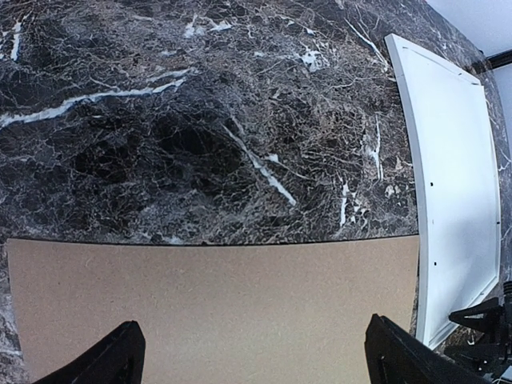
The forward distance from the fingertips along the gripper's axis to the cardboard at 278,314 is 9 cm.
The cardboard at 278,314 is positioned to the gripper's right.
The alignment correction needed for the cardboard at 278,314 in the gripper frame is 2 cm right and 9 cm down.
